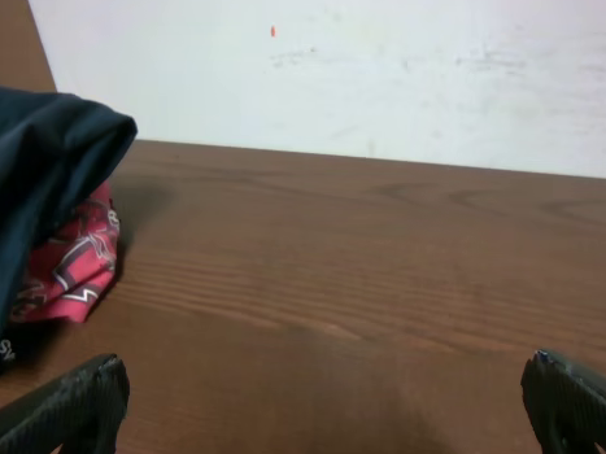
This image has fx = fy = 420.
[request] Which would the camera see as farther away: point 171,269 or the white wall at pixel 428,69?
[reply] white wall at pixel 428,69
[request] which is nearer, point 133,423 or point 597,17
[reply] point 133,423
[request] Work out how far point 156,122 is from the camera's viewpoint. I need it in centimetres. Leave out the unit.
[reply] 66.9
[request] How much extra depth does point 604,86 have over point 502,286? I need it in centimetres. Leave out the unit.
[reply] 12.9
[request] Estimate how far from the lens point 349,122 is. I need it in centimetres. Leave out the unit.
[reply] 59.7
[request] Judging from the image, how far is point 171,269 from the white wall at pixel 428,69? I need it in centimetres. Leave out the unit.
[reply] 39.9
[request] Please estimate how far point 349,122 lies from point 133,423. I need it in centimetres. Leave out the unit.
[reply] 46.0
